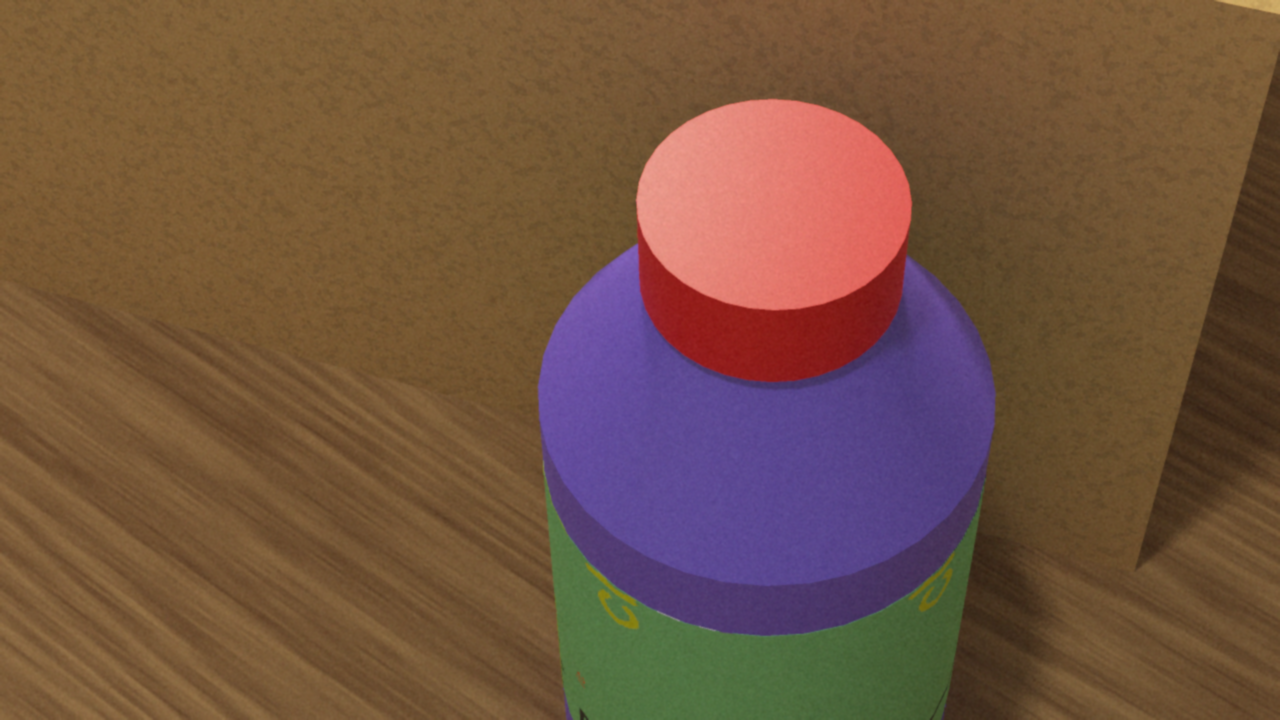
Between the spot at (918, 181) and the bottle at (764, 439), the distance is 2 inches.
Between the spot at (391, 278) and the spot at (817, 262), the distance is 5 inches.
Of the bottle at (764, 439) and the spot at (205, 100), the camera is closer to the bottle at (764, 439).
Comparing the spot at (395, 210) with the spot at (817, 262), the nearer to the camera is the spot at (817, 262).
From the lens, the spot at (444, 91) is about 13 inches away.
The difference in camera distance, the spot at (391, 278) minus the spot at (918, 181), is 2 inches.
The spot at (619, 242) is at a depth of 14 inches.
